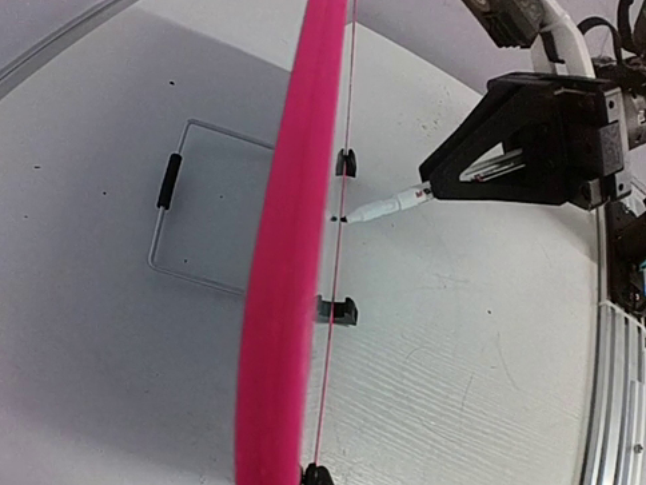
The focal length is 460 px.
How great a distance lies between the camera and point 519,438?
37.1 cm

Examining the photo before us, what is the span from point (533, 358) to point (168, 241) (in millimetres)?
367

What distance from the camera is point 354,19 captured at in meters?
0.647

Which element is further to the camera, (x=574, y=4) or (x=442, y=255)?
(x=574, y=4)

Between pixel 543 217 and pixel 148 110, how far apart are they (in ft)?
1.590

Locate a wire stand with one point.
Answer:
[194, 205]

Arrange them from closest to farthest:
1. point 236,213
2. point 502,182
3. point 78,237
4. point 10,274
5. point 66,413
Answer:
point 502,182 → point 66,413 → point 10,274 → point 78,237 → point 236,213

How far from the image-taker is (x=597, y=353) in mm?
458

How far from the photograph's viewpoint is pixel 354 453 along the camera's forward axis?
0.319m

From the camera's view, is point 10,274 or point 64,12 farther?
point 64,12

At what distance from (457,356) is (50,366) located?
337 millimetres

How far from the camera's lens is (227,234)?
37.7 cm

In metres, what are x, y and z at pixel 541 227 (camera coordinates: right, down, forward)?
(0.275, -0.019, 0.529)

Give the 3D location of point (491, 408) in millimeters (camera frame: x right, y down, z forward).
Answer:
(156, 149, 378)

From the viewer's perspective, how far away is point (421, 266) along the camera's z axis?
1.409ft

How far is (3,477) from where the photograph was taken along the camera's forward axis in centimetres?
22.4

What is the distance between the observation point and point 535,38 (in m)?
0.206

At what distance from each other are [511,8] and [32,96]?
16.96 inches
